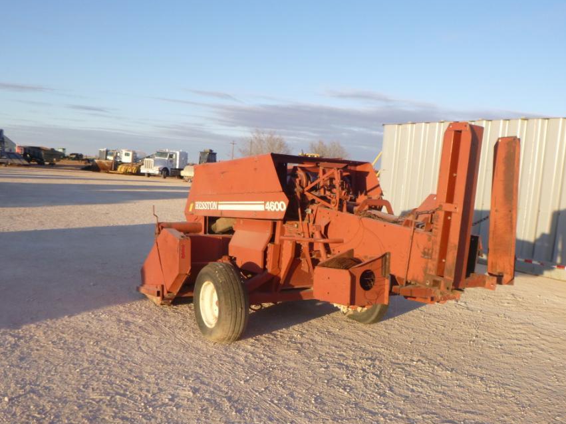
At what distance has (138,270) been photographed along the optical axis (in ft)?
29.4

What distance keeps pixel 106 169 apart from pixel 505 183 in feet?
169

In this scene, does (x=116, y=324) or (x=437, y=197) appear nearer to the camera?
(x=437, y=197)

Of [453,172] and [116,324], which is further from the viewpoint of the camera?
[116,324]

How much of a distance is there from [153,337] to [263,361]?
133 centimetres

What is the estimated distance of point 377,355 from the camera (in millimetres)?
5576

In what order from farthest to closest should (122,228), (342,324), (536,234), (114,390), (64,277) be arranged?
(122,228)
(536,234)
(64,277)
(342,324)
(114,390)

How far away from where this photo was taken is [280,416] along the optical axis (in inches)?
158

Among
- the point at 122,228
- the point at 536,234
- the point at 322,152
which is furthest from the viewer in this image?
the point at 322,152

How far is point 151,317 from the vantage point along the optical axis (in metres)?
6.44

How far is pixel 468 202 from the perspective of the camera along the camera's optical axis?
14.5ft

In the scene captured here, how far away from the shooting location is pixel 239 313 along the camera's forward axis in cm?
538

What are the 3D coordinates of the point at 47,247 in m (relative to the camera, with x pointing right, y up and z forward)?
(-4.73, -0.71, 10.49)

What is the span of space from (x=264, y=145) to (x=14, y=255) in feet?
145

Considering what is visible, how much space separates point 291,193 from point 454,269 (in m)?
2.22

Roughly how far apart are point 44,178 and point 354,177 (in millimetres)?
30437

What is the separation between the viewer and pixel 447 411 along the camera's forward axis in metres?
4.31

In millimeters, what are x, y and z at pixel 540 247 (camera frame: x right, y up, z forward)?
(5175, -720, 10832)

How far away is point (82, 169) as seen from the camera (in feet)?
174

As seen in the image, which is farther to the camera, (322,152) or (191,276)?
(322,152)

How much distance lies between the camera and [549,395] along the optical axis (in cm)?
480

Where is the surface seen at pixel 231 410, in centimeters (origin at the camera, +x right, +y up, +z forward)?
(-40, -154, 406)

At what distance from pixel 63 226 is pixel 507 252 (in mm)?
11544
